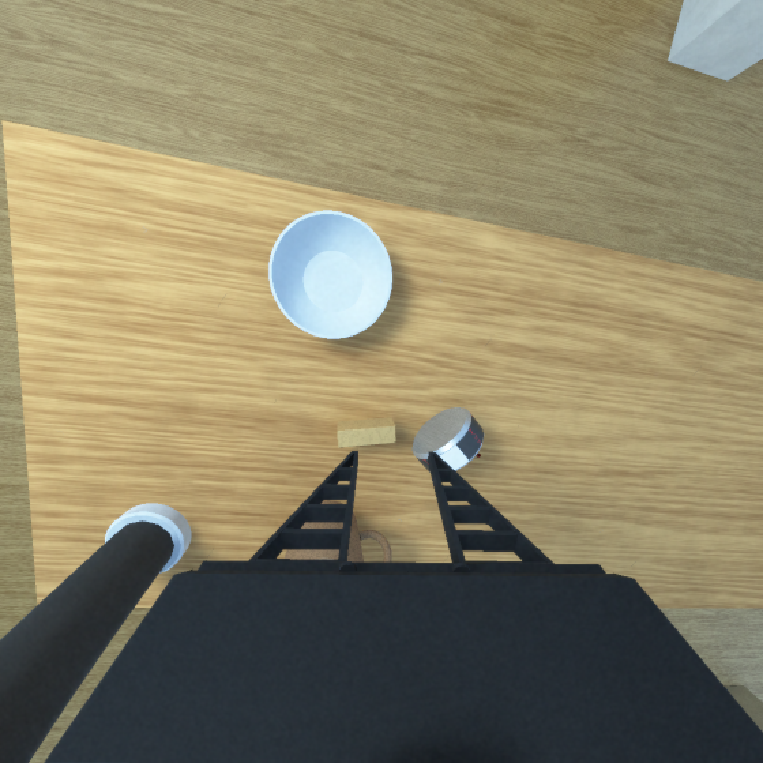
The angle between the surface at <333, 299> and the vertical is 90 deg.
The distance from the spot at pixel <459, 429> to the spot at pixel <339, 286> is 0.216 metres.
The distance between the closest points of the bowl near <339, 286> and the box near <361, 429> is 0.108 metres.
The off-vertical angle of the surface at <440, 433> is 0 deg.
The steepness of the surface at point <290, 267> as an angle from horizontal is 45 deg.
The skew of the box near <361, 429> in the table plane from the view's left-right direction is 2 deg.
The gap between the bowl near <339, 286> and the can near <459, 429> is 0.147 metres.
